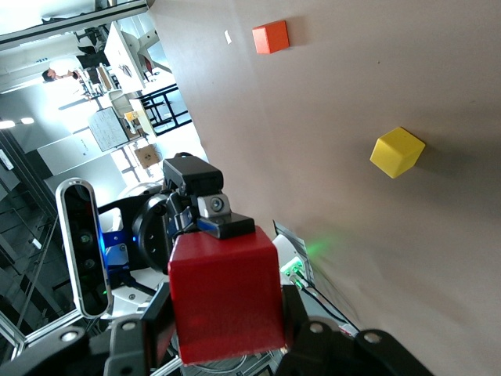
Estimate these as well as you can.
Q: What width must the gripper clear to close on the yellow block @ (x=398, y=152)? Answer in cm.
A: Something like 6.9cm.
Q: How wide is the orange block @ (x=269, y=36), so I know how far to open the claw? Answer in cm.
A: The orange block @ (x=269, y=36): about 6.8cm.
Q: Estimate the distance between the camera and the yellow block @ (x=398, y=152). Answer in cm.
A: Maybe 43.8cm.
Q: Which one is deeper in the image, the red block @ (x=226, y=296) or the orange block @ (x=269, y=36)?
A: I'd go with the orange block.
